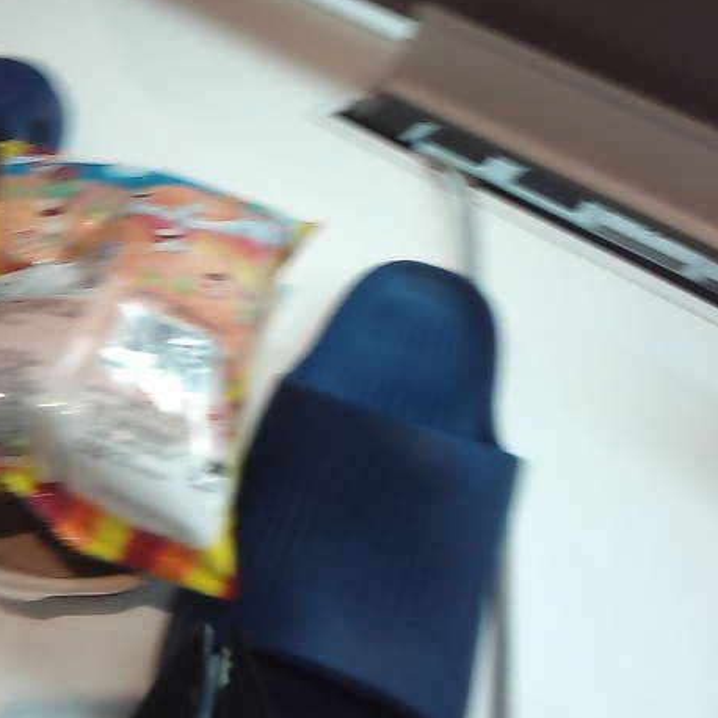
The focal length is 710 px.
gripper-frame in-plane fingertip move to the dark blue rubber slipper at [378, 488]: right by 4 centimetres, down by 8 centimetres
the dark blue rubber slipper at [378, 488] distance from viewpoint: 24 centimetres
